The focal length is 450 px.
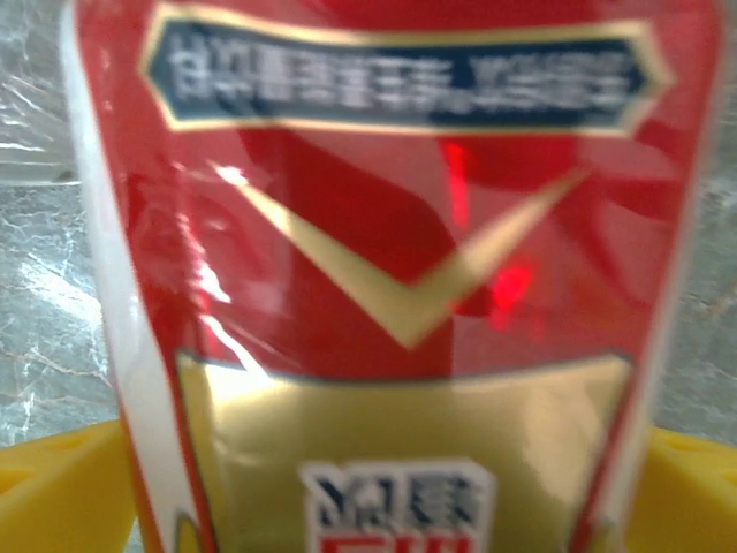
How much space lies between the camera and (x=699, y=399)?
110mm

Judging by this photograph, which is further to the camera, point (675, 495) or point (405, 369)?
point (675, 495)

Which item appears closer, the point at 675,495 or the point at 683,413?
the point at 675,495

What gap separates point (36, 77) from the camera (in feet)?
0.297

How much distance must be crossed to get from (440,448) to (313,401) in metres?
0.015

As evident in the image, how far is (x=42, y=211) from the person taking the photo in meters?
0.097

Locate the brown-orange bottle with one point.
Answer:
(392, 288)

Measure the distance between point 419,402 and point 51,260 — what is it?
0.093 m

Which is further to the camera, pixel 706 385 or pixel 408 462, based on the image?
pixel 706 385

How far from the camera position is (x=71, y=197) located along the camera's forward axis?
3.78 inches

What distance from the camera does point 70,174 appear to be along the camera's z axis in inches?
3.74

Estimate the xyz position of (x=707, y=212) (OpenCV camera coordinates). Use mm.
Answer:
(74, -13, 99)

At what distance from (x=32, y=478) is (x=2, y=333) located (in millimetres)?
52

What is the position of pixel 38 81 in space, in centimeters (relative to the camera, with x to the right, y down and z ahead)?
(-6.8, -3.9, 9.1)

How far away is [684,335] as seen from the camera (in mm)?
106

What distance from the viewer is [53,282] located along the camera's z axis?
0.100 m

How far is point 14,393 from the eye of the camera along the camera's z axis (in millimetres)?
106
